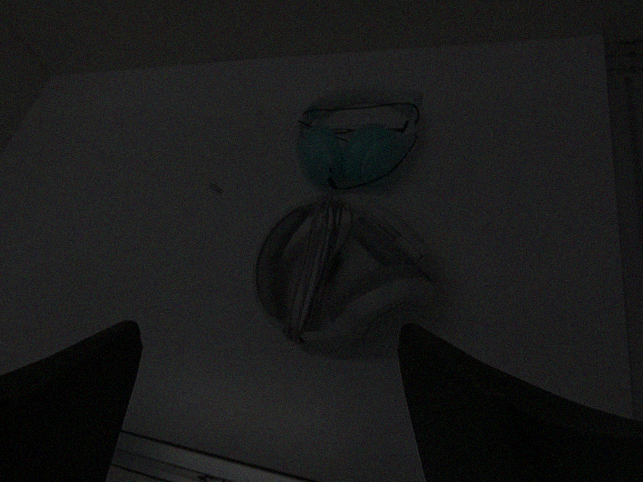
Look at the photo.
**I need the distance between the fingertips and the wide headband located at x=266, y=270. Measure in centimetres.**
43.8cm

